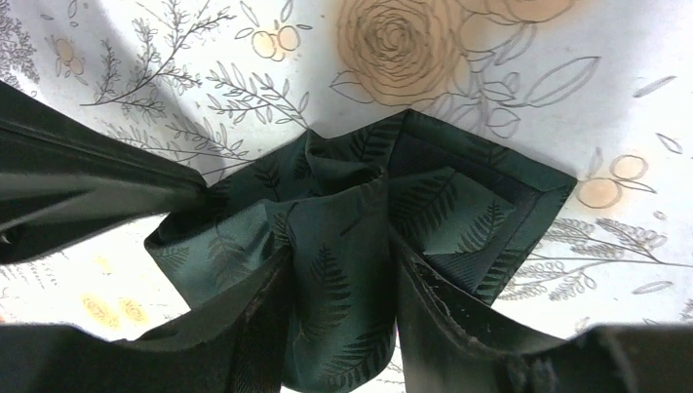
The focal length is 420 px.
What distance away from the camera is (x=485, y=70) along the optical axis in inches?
4.89

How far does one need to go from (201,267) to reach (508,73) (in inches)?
4.87

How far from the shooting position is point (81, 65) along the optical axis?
0.188 m

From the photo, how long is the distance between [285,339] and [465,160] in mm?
79

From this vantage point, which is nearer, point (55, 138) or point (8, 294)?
point (55, 138)

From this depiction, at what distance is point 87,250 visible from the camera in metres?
0.265

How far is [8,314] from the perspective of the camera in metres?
0.375

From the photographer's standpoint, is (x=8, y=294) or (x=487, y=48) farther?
(x=8, y=294)

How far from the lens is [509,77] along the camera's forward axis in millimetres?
122

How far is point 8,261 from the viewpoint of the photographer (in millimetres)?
160

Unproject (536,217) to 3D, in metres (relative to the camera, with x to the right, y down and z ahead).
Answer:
(0.061, 0.007, 0.135)

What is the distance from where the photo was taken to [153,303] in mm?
265

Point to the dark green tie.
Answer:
(456, 200)

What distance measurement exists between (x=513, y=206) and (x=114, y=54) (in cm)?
16.9

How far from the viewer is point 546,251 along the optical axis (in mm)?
144

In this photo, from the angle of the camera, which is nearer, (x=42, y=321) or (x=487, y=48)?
(x=487, y=48)

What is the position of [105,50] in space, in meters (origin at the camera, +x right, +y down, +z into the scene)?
(-0.102, -0.062, 0.178)

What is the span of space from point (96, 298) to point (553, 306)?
28.9 centimetres
